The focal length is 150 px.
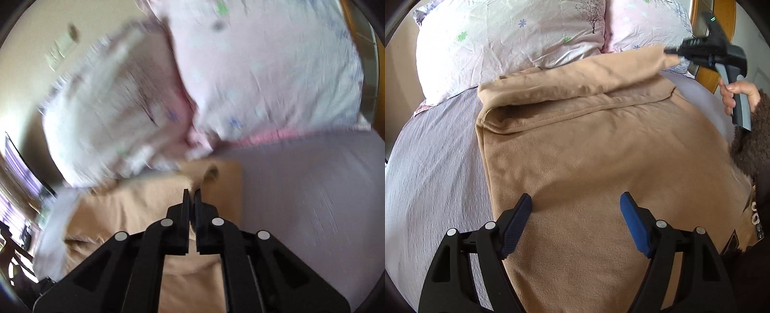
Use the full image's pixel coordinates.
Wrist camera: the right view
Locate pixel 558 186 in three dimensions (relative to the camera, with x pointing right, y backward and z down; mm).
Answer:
(-16, -129, 24)

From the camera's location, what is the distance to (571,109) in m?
0.198

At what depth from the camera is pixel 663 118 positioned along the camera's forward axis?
0.207 meters

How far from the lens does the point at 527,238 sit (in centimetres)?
9.8

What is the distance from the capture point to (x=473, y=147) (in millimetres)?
157

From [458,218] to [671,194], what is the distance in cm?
21.2

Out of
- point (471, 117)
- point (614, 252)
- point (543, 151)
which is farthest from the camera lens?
point (471, 117)

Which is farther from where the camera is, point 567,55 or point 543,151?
point 567,55

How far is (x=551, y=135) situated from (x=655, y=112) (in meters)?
0.174

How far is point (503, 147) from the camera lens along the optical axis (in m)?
0.150

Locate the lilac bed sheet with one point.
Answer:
(433, 156)

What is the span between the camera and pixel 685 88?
0.358 meters

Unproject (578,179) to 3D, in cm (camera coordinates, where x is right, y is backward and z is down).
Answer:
(0.1, -13.5, 1.8)

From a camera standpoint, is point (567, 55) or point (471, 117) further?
point (567, 55)

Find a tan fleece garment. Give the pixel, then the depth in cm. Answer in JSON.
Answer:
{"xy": [589, 156], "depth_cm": 15.2}

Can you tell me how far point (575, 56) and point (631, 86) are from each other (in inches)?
6.46

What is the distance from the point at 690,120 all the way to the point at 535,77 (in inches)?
11.85

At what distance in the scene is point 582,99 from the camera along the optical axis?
0.215 m

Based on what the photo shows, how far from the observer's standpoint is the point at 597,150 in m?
0.157
